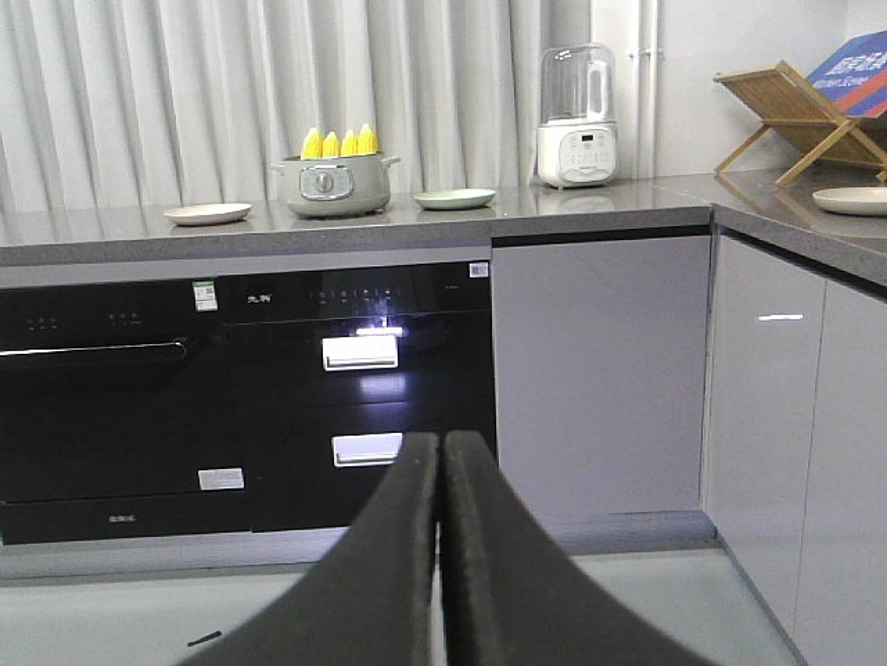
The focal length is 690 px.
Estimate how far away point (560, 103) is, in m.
1.91
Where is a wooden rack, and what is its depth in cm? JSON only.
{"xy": [804, 120], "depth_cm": 165.7}
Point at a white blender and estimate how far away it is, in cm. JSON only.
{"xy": [577, 120], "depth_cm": 181.5}
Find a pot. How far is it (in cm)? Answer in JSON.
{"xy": [333, 186], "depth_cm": 150.7}
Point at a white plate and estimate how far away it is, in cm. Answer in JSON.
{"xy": [851, 201], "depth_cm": 115.7}
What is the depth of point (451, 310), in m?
1.50
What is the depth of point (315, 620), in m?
0.07
